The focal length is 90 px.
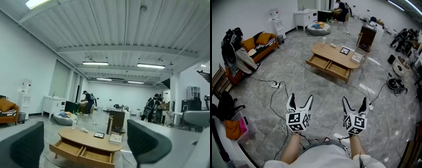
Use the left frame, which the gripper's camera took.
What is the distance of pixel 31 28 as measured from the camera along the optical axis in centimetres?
168.8

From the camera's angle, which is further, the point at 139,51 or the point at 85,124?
the point at 85,124

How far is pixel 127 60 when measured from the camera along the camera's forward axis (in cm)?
392.1

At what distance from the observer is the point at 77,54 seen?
3.663 m

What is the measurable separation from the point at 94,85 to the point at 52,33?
450.1cm

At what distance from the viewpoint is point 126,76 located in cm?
576.0

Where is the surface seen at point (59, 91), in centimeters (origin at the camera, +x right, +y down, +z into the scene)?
(-238.1, 41.3, 410.1)

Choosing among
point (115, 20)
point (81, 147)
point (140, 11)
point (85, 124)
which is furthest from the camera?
point (85, 124)

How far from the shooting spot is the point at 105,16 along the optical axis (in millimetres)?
1678

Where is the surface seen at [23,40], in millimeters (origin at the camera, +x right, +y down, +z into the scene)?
(-2421, -1352, 1675)

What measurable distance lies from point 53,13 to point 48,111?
10.554 feet

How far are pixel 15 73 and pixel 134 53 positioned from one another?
4122mm

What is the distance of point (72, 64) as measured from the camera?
14.615 feet

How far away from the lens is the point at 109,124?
2.558 m

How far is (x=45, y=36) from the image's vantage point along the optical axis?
2.312 metres

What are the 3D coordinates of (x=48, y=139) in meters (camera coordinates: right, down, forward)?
(-1.156, 1.218, 1.400)

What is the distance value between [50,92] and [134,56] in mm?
4025

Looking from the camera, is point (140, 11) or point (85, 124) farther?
point (85, 124)

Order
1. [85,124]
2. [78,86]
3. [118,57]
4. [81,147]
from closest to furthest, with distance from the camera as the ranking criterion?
[81,147], [85,124], [118,57], [78,86]

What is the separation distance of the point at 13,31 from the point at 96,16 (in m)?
2.361

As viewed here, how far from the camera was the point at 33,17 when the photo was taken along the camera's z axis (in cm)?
142.0

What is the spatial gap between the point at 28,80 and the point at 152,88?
23.055 feet

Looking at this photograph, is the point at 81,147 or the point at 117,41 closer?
the point at 81,147
